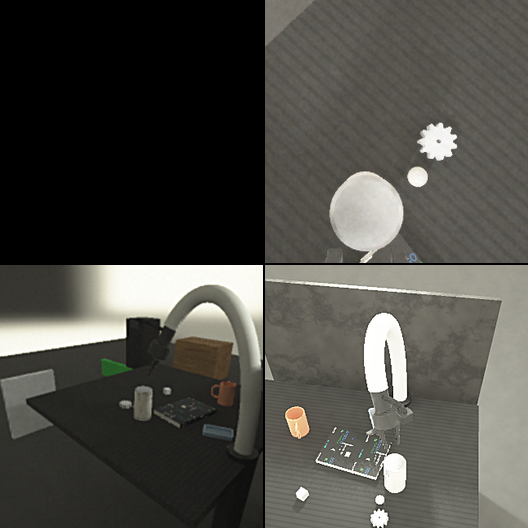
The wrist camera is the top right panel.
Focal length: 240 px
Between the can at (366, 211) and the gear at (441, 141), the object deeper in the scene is the gear.
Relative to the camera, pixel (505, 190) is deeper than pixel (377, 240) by 15.2 centimetres.
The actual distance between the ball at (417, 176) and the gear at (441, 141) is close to 6.1 centimetres.
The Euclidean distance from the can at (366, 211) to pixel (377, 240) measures 2.5 centimetres.
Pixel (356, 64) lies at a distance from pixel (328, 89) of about 5.7 centimetres.
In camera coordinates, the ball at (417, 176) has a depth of 31.7 centimetres.
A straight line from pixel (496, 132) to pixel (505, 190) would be 8.3 centimetres long.
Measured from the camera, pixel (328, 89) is 34.1 centimetres away.
